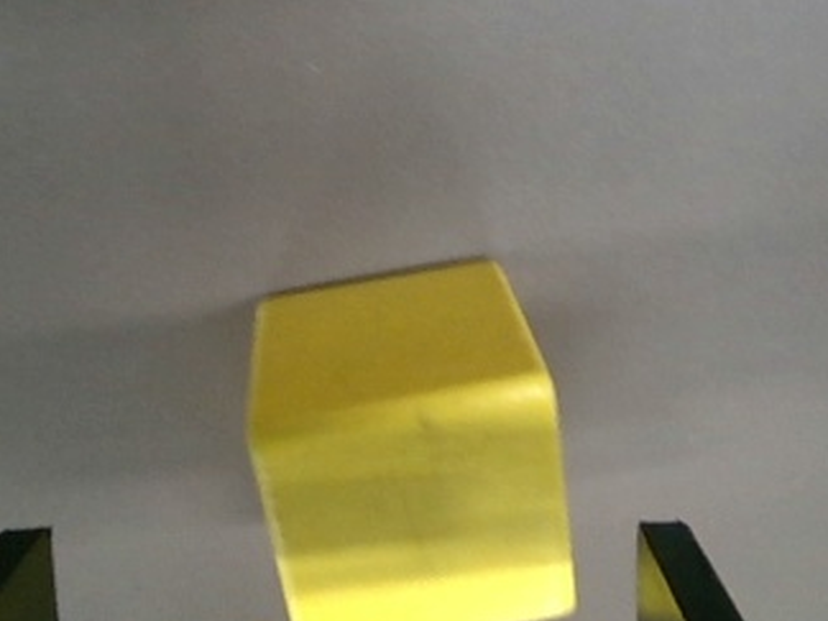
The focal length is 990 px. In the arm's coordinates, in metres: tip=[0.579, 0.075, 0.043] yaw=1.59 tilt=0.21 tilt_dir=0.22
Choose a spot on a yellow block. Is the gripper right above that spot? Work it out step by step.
Yellow block: at (402, 420)
Spot straight below the gripper: (347, 542)
Gap right in the image ≈ 0.009 m
Gap up in the image ≈ 0.024 m
Image right, in the arm's axes = (cos(yaw), sin(yaw)) = (cos(1.59), sin(1.59)) = (-0.019, 1.000)
Image up, in the arm's axes = (-sin(yaw), cos(yaw)) = (-1.000, -0.019)
Move = gap right × image right + gap up × image up = 0.009 × (-0.019, 1.000) + 0.024 × (-1.000, -0.019) = (-0.024, 0.009) m
New position = tip + move = (0.579, 0.075) + (-0.024, 0.009) = (0.555, 0.084) m
Length of the move = √((-0.024)² + 0.009²) = 0.026 m
Lined up (within 0.02 m)? 0.026 ≥ 0.02, so no
